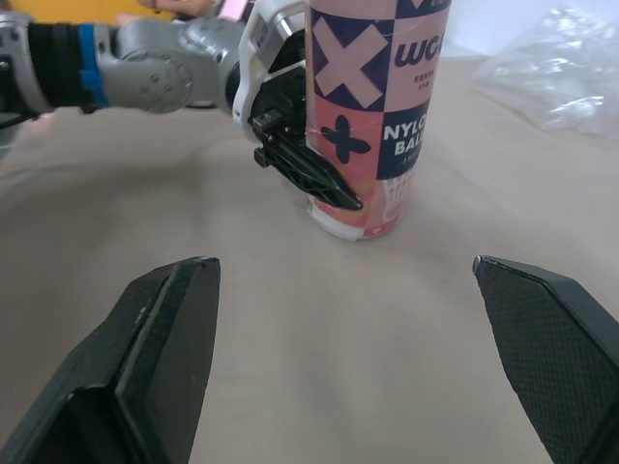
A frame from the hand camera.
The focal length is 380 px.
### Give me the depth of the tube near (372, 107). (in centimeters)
Around 18.9 cm.

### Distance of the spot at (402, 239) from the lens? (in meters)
Around 0.257 m.

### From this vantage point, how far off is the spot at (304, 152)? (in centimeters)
Around 23.2 cm.

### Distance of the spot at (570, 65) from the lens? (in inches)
Around 17.8 in.

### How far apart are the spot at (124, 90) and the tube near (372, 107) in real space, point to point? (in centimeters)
Around 18.9 cm.

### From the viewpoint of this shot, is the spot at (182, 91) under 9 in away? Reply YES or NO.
NO.

